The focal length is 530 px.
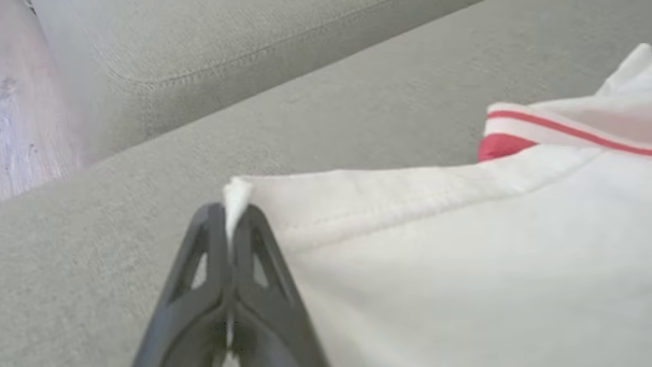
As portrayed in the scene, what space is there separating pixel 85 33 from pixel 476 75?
459 mm

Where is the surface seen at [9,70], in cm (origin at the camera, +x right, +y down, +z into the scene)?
(-87.3, -31.7, 132.1)

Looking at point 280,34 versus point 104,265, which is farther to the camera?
point 280,34

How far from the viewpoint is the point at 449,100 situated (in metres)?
0.289

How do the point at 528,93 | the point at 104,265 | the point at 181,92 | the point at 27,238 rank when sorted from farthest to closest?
the point at 181,92
the point at 528,93
the point at 27,238
the point at 104,265

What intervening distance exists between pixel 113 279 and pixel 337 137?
13.1cm

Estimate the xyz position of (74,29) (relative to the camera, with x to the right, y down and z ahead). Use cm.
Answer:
(-30.9, -19.2, 60.5)

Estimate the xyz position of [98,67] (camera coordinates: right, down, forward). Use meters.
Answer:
(-0.235, -0.122, 0.513)

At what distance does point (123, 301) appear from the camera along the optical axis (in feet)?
0.645

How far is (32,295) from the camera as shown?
0.204m

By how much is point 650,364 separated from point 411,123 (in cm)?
15.8

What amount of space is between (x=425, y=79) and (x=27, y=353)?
24.9cm

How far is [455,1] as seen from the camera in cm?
56.7

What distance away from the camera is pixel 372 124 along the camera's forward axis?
278mm

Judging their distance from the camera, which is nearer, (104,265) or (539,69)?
(104,265)

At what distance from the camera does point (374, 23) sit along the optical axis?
0.530 meters

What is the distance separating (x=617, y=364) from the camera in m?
0.137

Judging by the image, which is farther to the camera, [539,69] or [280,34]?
[280,34]

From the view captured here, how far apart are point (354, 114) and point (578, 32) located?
0.487 ft

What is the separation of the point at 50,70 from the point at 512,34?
1275 mm

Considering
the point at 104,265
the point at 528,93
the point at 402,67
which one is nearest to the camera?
the point at 104,265

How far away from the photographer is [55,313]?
0.638 ft

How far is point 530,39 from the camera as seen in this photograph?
34.0cm
